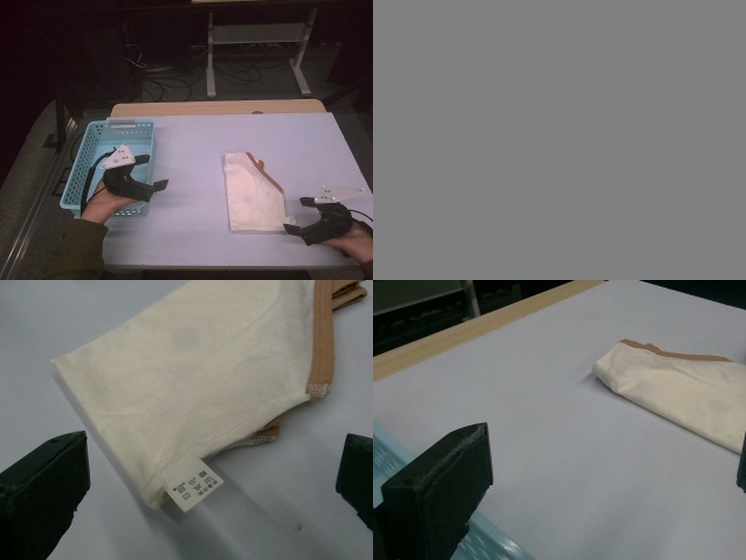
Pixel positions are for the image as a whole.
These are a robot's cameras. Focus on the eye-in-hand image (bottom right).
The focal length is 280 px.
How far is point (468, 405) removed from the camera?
316 millimetres

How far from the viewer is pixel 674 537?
0.200 m

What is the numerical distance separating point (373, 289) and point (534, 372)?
4.772 ft

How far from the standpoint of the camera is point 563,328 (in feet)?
1.452

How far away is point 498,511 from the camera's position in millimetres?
224

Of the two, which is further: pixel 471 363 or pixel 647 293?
pixel 647 293

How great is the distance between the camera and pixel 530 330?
1.447ft

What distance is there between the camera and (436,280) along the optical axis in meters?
1.574

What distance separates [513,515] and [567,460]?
66mm

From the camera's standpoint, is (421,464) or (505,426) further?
(505,426)

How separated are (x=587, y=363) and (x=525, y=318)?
0.541ft

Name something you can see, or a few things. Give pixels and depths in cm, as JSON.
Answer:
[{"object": "cloth", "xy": [708, 391], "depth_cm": 30.8}]

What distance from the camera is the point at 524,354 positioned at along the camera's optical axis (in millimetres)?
391

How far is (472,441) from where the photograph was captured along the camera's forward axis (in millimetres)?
83

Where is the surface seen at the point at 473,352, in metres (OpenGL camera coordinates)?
(-0.118, 0.093, -0.395)

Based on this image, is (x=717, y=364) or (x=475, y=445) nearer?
(x=475, y=445)

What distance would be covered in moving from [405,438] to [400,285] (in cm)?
151.7

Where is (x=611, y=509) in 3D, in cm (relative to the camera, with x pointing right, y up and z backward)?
(4.2, -7.2, -21.9)
